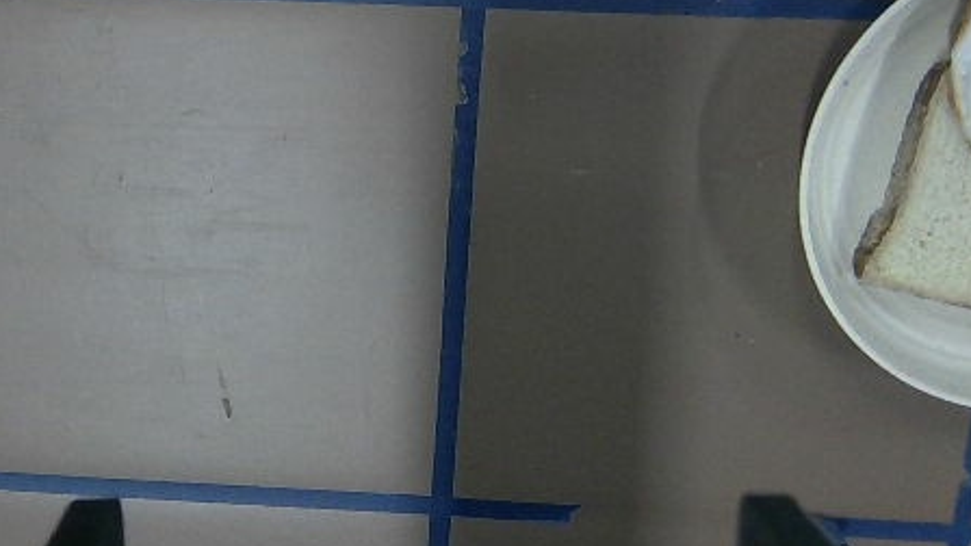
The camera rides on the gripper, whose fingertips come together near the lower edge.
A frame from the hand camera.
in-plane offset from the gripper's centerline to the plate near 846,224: Right: 19.9 cm / up: 0.1 cm.
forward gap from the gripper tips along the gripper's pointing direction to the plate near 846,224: 27.1 cm.
